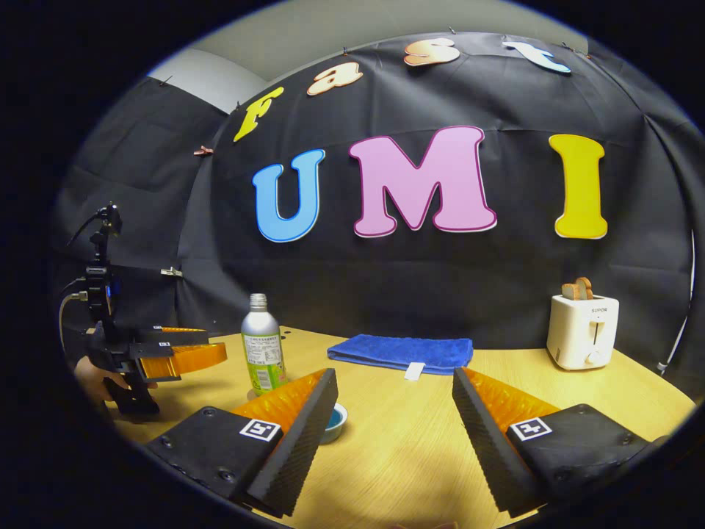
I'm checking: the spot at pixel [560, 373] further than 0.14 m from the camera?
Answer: yes
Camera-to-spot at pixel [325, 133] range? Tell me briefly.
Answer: The camera is 0.706 m from the spot at pixel [325, 133].
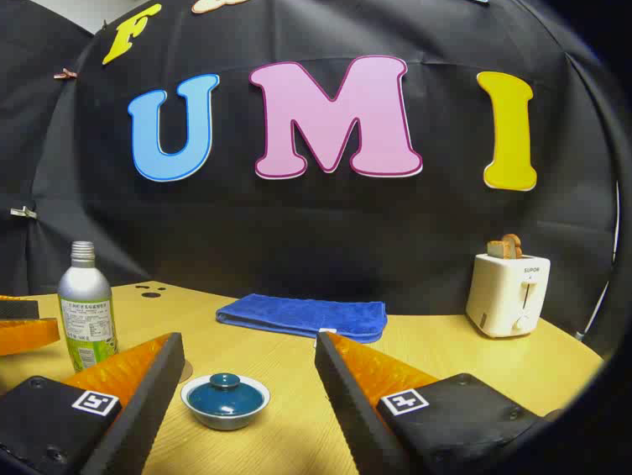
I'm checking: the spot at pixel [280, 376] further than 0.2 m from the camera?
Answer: yes
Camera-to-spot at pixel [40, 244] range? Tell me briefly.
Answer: The camera is 0.635 m from the spot at pixel [40, 244].
